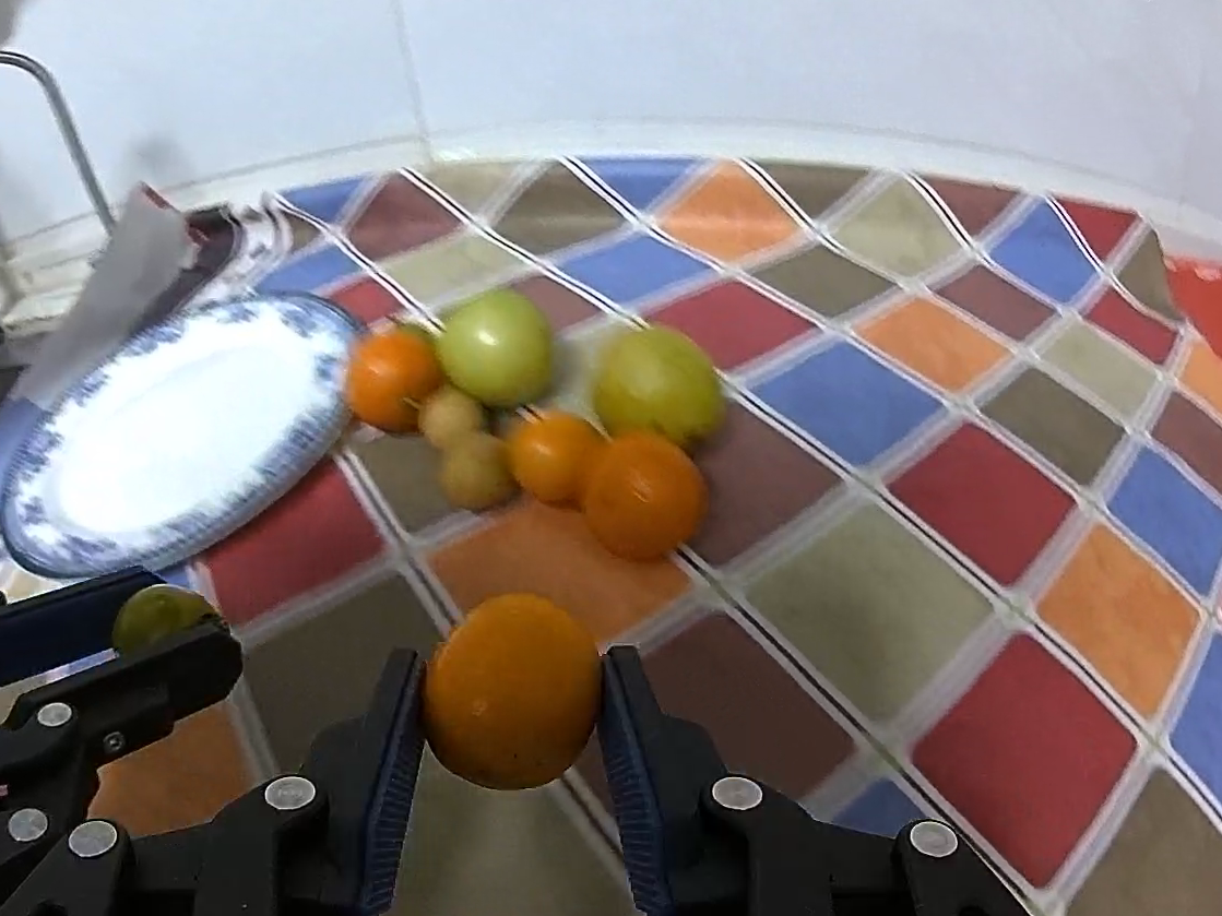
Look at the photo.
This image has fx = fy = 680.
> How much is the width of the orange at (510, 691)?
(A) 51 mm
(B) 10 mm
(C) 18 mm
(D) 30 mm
D
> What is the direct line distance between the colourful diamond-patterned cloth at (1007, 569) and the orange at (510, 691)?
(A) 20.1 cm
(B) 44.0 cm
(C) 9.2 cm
A
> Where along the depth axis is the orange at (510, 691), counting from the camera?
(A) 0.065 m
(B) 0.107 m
B
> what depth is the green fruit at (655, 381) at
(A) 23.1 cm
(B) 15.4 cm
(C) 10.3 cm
A
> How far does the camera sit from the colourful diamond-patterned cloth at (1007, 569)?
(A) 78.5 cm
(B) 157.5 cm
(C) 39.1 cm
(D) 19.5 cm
D
